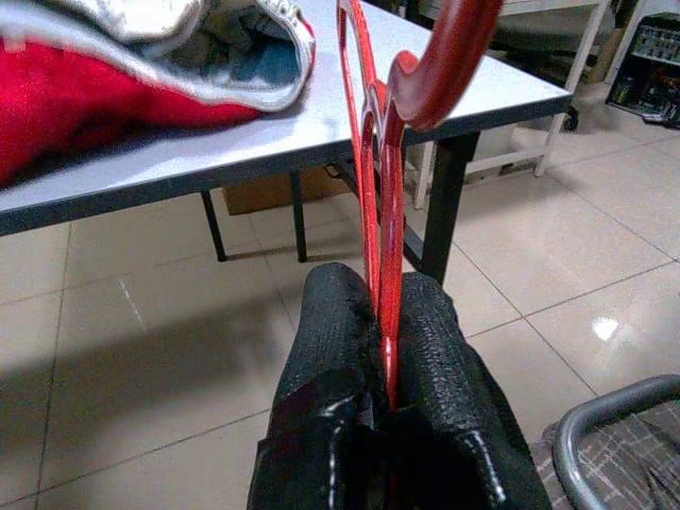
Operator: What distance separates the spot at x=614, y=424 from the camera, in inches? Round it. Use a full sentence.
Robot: From the lens, the spot at x=614, y=424 is about 17 inches away.
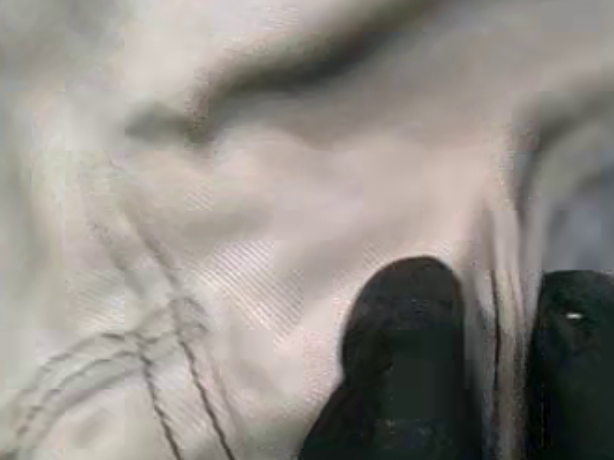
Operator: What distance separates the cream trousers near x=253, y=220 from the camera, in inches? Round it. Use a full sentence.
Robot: From the lens, the cream trousers near x=253, y=220 is about 5 inches away.
